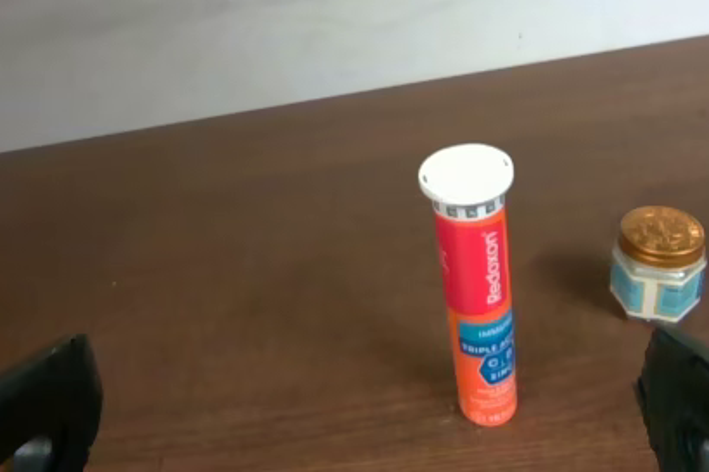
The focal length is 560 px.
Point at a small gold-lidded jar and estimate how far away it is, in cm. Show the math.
Pixel: (659, 261)
Opposite edges: (654, 319), (664, 206)
Size in pixels = √((664 - 654)² + (319 - 206)²) = 113 px
Physical size ≈ 5.9 cm
Depth = focal length · physical size / size in pixels = 560 · 5.9 / 113 = 29.2 cm
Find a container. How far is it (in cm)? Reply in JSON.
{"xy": [467, 170], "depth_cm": 20.1}
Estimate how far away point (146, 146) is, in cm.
61.7
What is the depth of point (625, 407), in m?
0.258
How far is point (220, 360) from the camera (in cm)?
32.7
